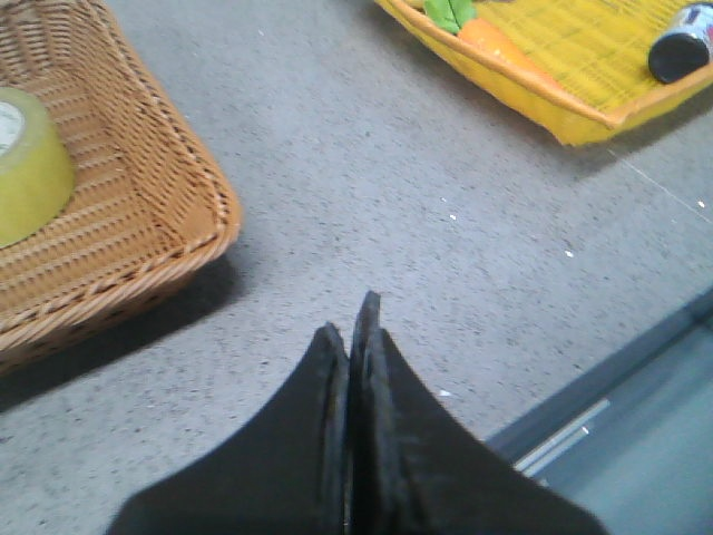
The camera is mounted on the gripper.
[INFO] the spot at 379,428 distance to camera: 3.1 in
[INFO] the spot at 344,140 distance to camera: 17.5 in
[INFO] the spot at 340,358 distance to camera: 4.2 in
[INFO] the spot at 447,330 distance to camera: 12.9 in
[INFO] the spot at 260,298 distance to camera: 13.4 in
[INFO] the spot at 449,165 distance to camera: 16.7 in
